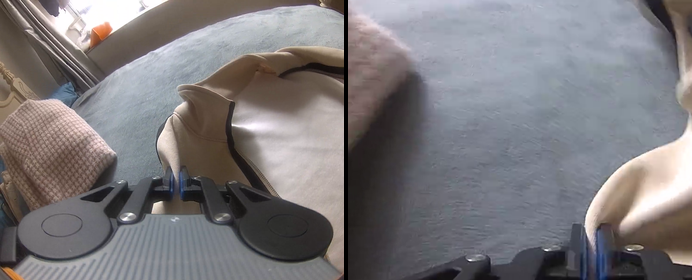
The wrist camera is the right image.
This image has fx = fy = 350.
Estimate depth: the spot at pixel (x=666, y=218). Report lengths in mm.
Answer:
approximately 136 mm
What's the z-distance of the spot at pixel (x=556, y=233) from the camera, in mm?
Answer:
approximately 171 mm
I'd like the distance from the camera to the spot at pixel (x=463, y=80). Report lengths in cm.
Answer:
approximately 24.1 cm
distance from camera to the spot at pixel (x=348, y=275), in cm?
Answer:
approximately 16.2 cm
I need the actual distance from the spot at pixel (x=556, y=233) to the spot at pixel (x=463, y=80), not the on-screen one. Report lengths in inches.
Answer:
approximately 5.0 in
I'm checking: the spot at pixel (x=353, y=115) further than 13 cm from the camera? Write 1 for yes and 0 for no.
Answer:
1
